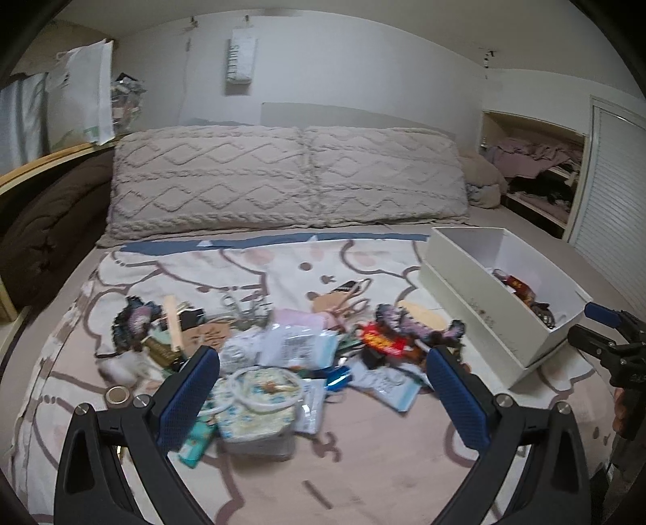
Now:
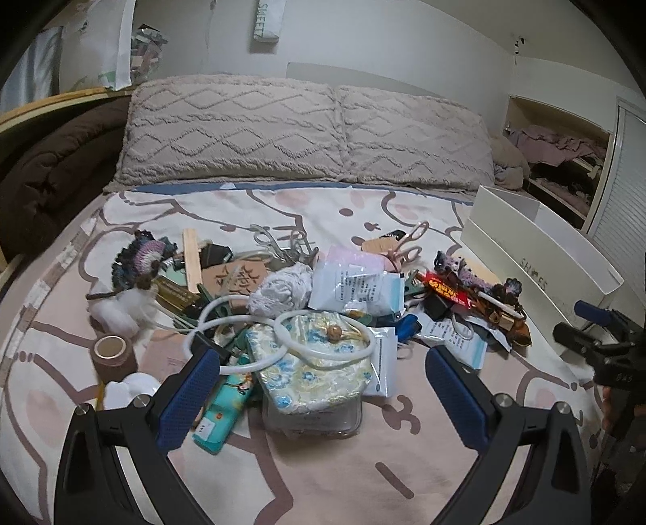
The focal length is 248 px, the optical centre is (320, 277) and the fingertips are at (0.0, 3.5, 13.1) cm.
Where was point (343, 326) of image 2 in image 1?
[280, 381]
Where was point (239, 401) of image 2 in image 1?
[208, 432]
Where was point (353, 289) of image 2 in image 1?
[295, 348]
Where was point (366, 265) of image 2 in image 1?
[310, 324]
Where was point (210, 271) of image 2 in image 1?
[187, 333]
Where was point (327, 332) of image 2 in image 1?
[265, 386]
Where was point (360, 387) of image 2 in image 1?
[281, 428]
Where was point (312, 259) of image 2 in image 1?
[267, 319]
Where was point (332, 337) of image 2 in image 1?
[269, 390]
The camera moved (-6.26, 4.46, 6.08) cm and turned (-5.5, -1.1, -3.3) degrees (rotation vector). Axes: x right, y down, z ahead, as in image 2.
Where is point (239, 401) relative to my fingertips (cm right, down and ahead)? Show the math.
In image 1: (208, 432)
Lens distortion: too large to triangulate
Depth by eye ≈ 15.5 cm
Right of the camera ≈ -5.8 cm
Down from the camera ≈ 8.9 cm
Offset = (right, down, depth) − fingertips = (-5.8, 8.9, 15.5) − (0.0, 3.5, 13.1) = (-5.8, 5.4, 2.4) cm
If I closed now, would that point be between the fingertips? no
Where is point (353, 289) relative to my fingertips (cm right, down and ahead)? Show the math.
In image 1: (295, 348)
Lens distortion: small
Without the rotation = (295, 348) rotated by (5.5, 1.1, 3.3) degrees = (297, 321)
Shift in x = 297 − 353 = -56 px
Pixels from centre = 297 − 320 = -23 px
Depth = (focal length × move right − pixels from centre × move ahead) ÷ shift = (248 × (-6.26) − (-23) × 6.08) ÷ (-56) = (-1552.48 − (-139.84)) ÷ (-56) = -1412.64 ÷ (-56) = 25.2 cm
Right of the camera = (x − centre x) × depth ÷ focal length = (353 − 320) × 25.2 ÷ 248 = 3.4 cm
Down from the camera = (y − centre y) × depth ÷ focal length = (289 − 277) × 25.2 ÷ 248 = 1.2 cm
Offset = (right, down, depth) − fingertips = (3.4, 1.2, 25.2) − (0.0, 3.5, 13.1) = (3.4, -2.3, 12.1) cm
If I closed now, would that point be between the fingertips? no
